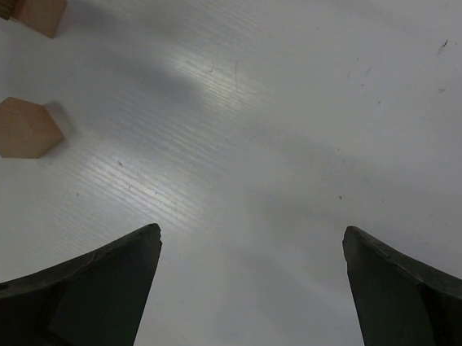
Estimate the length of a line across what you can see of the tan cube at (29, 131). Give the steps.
Real size: about 3.9 cm
Endpoints: (29, 102), (29, 158)
Size in the image = 158 - 102 = 56 px
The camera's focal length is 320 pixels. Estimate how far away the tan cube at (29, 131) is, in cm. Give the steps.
Depth = focal length * real size / size in the image = 320 * 3.9 / 56 = 22.3 cm
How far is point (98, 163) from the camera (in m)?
0.239
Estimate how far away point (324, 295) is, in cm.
23.4
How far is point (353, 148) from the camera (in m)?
0.224
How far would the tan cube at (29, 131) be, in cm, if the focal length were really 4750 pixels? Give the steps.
Depth = focal length * real size / size in the image = 4750 * 3.9 / 56 = 330.8 cm
